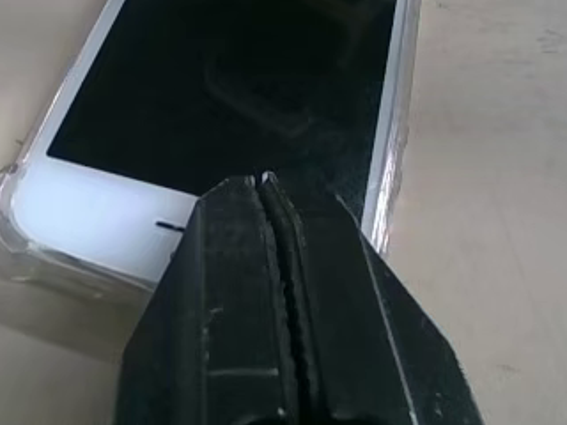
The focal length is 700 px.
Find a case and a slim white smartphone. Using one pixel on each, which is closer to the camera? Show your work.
Case: at (23, 259), depth ≈ 10.1 cm
Slim white smartphone: at (243, 50), depth ≈ 12.2 cm
Depths: 10.1 < 12.2
Closer to the camera: case
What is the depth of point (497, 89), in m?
0.13
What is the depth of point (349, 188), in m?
0.11
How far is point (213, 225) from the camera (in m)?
0.08
